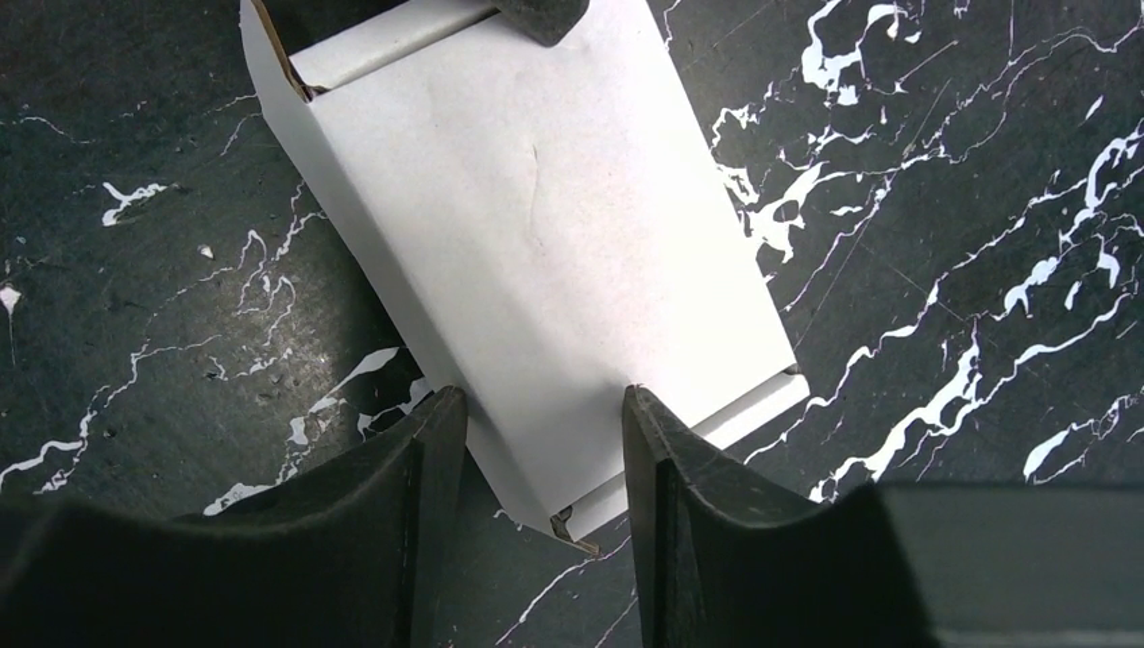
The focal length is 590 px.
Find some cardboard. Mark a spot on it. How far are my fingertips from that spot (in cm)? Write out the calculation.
Where the fingertips would meet: pixel (542, 399), depth ≈ 14.9 cm
Cardboard: pixel (502, 158), depth ≈ 13.3 cm
Forward = object depth - fingertip depth = 13.3 - 14.9 = -1.6 cm
Right of the fingertips ≈ -0.8 cm
Down from the fingertips ≈ -5.6 cm
Straight-line distance = √(forward² + right² + down²) = √((-1.6)² + (-0.8)² + (-5.6)²) = 5.9 cm
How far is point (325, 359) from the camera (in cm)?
15.6
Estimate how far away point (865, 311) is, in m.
0.200
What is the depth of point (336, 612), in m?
0.061
